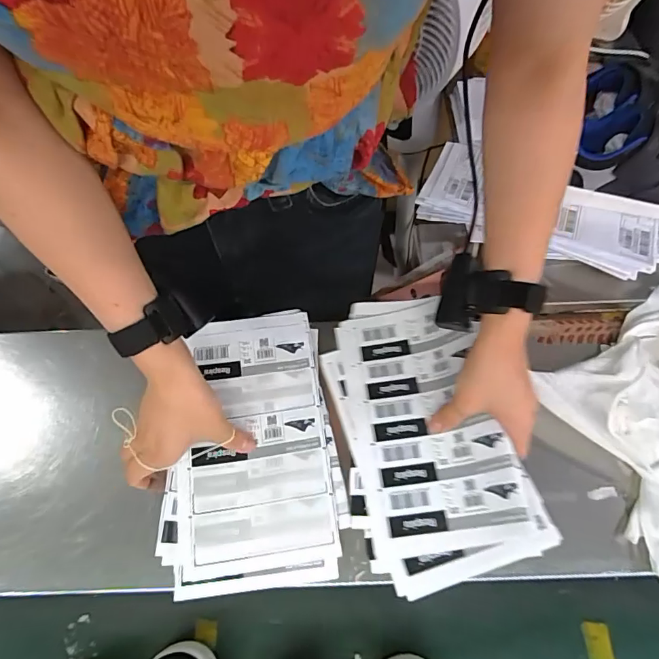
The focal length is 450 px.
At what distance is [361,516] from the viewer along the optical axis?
0.41m

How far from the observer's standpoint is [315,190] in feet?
1.33

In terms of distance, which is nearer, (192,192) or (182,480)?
(192,192)

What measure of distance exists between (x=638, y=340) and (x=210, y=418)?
44.0 centimetres

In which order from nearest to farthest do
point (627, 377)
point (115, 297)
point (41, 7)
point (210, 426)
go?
1. point (41, 7)
2. point (115, 297)
3. point (210, 426)
4. point (627, 377)

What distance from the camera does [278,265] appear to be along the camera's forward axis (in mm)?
481

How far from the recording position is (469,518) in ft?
1.31

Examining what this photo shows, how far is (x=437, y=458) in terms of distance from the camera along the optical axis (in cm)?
42.8

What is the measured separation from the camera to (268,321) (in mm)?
503

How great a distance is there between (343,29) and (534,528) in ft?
1.24

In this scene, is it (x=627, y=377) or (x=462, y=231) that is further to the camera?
(x=462, y=231)

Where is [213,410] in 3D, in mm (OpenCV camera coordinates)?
(-101, 71, 391)

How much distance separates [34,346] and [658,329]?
0.69 meters

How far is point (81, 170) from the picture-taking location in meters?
0.32

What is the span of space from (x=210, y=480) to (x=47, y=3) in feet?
1.22

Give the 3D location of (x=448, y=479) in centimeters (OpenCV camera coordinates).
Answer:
(11.1, 14.0, 41.7)

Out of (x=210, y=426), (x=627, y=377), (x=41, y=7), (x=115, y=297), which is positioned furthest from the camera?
(x=627, y=377)

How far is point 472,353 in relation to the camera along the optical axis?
39.3cm

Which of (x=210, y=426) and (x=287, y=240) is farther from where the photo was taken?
(x=287, y=240)

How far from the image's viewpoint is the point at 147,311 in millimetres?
351

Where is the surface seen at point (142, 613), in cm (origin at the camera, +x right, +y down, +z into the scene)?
(-17.5, 26.6, 42.1)

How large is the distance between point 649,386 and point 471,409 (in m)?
0.20

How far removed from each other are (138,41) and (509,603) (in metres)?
0.51
